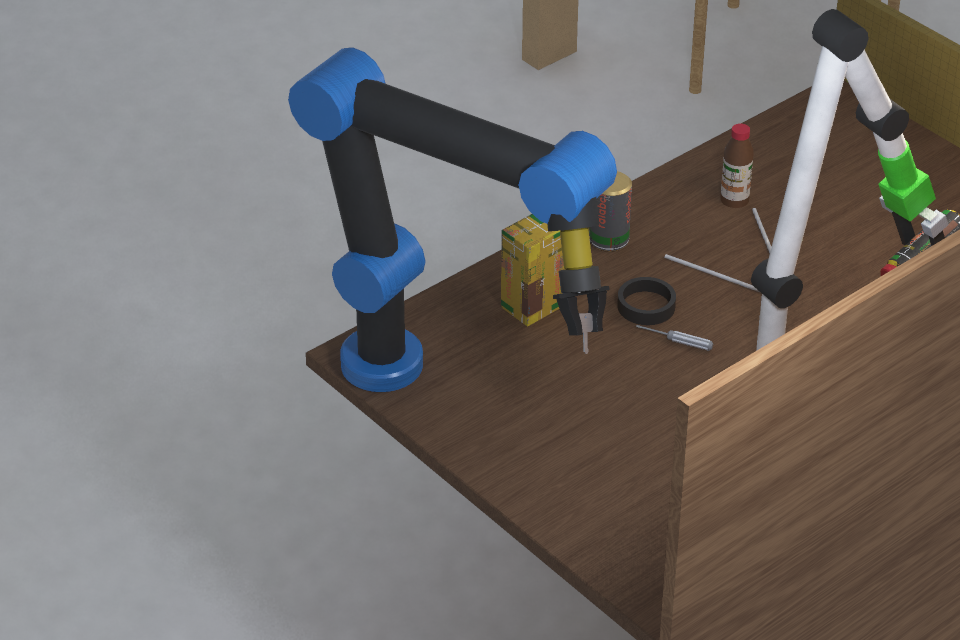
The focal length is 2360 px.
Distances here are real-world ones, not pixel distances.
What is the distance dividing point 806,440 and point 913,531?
1.447ft

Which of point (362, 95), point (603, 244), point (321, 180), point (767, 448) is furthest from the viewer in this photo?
point (321, 180)

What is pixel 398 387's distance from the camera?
3.59m

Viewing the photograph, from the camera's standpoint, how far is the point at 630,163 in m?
5.19

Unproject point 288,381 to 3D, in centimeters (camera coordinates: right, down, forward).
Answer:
(-37.6, 12.1, 463.0)

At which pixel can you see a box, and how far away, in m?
(530,269), 3.642 m

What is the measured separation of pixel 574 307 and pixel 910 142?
105.4 cm

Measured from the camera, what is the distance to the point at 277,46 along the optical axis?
218.14 inches

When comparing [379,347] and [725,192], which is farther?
[725,192]

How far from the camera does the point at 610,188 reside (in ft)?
12.43

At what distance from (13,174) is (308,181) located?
2.118 feet

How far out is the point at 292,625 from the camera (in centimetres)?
413.5

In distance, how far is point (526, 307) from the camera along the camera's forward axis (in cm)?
369.0

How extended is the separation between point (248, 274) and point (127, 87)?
2.486 feet

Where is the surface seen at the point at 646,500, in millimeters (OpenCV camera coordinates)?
(241, 261, 3415)

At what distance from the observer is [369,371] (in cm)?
357.8

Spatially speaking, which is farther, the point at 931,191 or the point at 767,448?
the point at 931,191

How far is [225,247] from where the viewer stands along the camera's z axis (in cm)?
495.6
